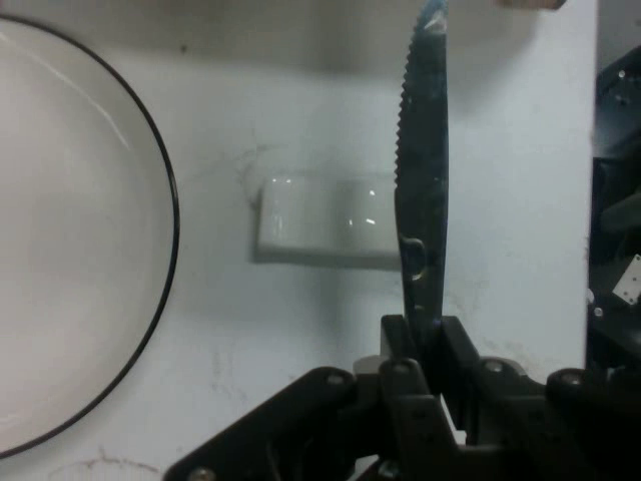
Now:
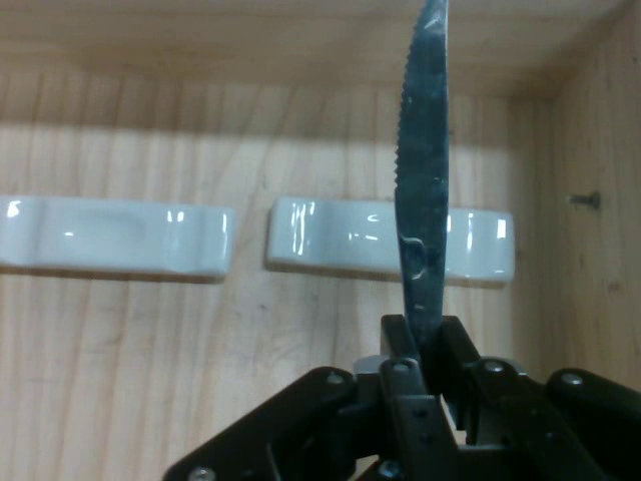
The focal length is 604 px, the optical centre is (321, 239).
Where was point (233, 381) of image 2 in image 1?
out of view
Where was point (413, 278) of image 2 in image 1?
moved
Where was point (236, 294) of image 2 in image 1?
out of view
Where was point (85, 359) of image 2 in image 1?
out of view
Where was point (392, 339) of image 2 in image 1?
on the gripper
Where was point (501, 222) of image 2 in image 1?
out of view
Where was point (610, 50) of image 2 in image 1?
out of view
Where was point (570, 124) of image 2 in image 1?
out of view
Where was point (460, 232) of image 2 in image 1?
out of view
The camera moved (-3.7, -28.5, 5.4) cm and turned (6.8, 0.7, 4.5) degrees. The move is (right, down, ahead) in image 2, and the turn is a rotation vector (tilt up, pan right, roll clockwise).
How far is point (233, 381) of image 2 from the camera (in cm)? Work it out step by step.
In image 1: out of view, so can't triangulate
Depth by eye: about 27.7 cm
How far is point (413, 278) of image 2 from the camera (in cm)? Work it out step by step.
In image 1: it moved, so can't triangulate
Depth by eye: about 17.4 cm
